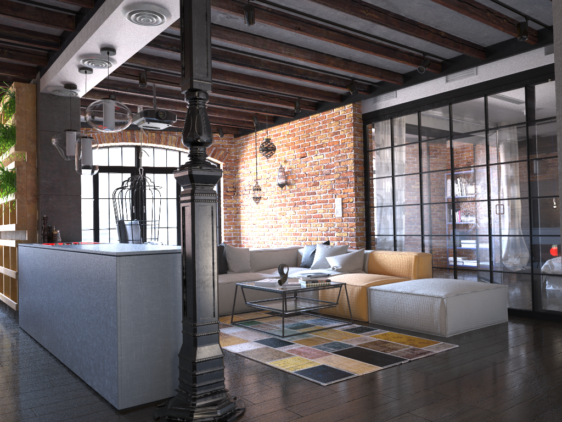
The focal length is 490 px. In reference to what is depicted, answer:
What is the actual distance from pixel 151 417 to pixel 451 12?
12.5 feet

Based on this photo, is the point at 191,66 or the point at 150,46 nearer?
the point at 191,66

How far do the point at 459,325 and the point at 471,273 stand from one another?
131 cm

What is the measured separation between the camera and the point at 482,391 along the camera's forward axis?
109 inches

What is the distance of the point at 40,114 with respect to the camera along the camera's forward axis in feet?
16.7

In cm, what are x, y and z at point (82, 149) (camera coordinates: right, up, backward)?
(-175, 57, -428)

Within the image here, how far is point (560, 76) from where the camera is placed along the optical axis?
102cm

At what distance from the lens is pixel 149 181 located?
44976 mm

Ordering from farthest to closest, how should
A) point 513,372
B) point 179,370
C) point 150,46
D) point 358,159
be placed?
point 358,159
point 150,46
point 513,372
point 179,370

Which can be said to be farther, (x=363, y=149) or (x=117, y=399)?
(x=363, y=149)

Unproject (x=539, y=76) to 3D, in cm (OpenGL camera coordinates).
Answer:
(252, 134, -473)

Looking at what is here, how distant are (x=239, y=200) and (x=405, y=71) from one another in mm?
4034

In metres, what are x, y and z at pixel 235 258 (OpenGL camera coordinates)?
(-0.56, -0.54, -5.97)

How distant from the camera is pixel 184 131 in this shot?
8.37 ft

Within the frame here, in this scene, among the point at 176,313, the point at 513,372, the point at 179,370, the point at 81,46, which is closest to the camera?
the point at 179,370

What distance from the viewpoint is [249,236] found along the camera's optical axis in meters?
8.47

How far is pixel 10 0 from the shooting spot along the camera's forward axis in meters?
3.72

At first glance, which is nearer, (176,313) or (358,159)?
(176,313)

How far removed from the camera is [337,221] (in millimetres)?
6713

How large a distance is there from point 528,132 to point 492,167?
500 mm

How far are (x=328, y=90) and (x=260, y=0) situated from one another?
9.03 feet

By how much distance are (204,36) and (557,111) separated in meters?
1.99

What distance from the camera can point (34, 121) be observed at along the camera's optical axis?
17.0ft
